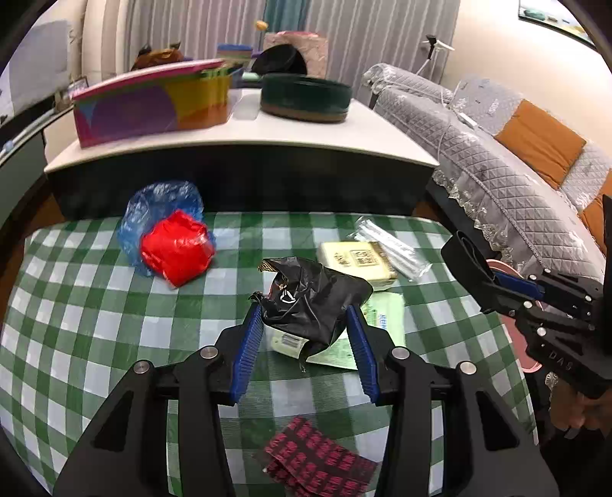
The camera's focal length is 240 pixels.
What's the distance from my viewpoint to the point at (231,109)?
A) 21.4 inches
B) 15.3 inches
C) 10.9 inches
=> C
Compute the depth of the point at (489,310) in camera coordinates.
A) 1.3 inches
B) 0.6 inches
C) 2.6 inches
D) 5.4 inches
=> D
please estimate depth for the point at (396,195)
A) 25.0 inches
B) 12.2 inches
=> B
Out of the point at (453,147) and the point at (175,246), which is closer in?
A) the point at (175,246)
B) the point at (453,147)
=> A
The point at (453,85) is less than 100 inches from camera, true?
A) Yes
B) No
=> A
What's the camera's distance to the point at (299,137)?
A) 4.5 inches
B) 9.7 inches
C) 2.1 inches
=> B
